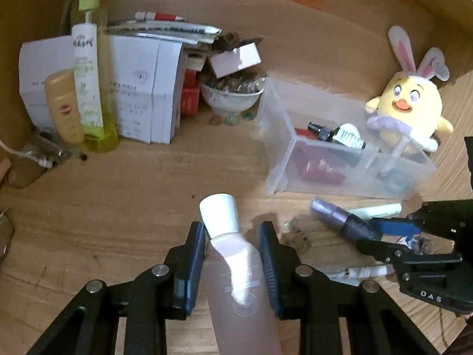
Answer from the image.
Measured across, the white cap at (217, 208) comes to 20 millimetres.
